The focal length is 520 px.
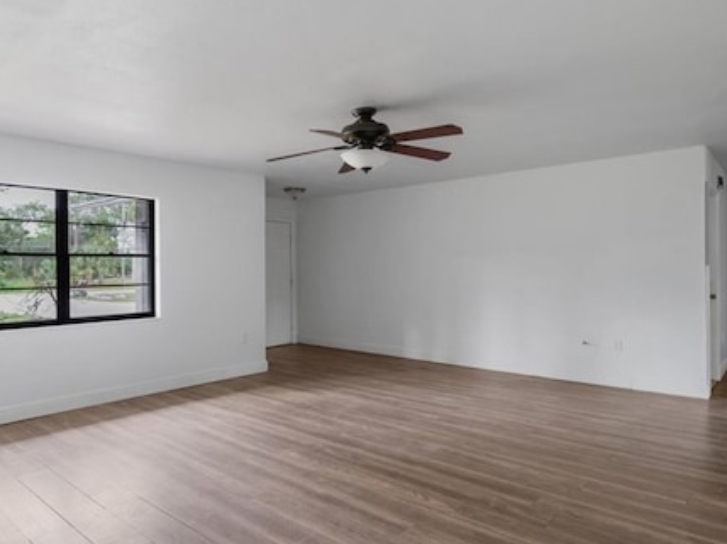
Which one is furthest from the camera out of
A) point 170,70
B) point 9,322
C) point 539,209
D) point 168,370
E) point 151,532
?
point 539,209

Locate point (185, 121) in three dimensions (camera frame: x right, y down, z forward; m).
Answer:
(-1.41, -1.18, 3.92)

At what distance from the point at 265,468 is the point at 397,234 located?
4.87 m

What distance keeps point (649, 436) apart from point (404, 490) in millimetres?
2240

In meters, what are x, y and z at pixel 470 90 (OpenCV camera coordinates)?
(0.68, -1.19, 3.49)

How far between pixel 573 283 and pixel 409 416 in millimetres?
2768

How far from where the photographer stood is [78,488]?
290 centimetres

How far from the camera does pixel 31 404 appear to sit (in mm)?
4241

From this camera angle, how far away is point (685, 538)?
268cm

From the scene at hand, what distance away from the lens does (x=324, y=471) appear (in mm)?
3303

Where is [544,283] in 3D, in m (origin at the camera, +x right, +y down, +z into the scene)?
(2.12, 0.15, 6.41)

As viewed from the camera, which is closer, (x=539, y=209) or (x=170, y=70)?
(x=170, y=70)

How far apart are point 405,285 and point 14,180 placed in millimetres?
5096

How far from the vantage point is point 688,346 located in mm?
5493

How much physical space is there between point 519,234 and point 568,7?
433cm

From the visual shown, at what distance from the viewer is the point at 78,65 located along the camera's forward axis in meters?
2.77

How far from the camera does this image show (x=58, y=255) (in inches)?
180

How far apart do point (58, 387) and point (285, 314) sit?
4.53m

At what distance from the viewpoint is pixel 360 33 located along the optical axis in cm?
257

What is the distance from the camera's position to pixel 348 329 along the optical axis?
8.29 m

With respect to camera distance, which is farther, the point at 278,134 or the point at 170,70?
the point at 278,134

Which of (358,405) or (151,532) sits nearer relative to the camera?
(151,532)

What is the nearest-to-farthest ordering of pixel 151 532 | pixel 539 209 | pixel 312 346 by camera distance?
pixel 151 532 → pixel 539 209 → pixel 312 346
